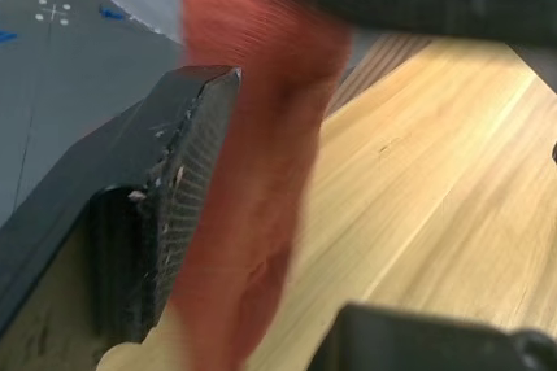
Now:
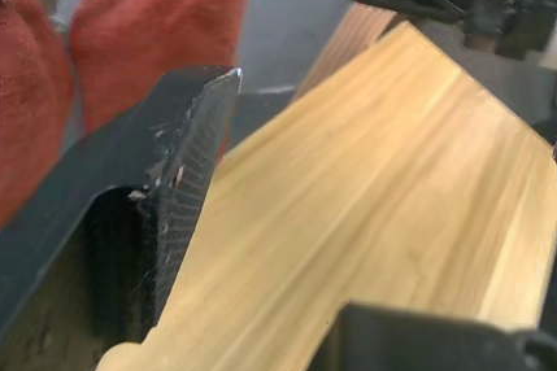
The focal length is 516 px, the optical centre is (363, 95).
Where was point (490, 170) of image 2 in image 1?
out of view
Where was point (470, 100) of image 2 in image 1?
[547, 114]
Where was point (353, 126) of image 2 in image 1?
[414, 139]
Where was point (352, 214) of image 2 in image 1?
[408, 254]
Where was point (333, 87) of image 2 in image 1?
[391, 88]
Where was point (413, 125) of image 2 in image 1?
[483, 141]
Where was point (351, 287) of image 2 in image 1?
hidden
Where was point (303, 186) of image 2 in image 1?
[350, 212]
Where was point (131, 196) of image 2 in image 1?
on the gripper
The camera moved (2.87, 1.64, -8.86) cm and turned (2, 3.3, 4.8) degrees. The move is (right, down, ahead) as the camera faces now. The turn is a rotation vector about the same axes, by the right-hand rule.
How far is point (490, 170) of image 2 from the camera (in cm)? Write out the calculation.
Same point in image 1: out of view, so can't triangulate
Depth by eye ≈ 53.7 cm
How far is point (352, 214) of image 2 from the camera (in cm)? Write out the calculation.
Same point in image 1: (408, 254)
Lens distortion: small
Without the rotation = (408, 254) rotated by (-2, -3.3, -4.8) degrees = (393, 270)
Shift in y = 270 - 214 = 56 px
Pixels from centre = 270 - 95 = 175 px
Depth = (focal length · move down - pixels from centre · move ahead) / shift = (516 · 1.64 - 175 · (-8.86)) / 56 = (846.24 - (-1550.5)) / 56 = 2396.74 / 56 = 42.8 cm
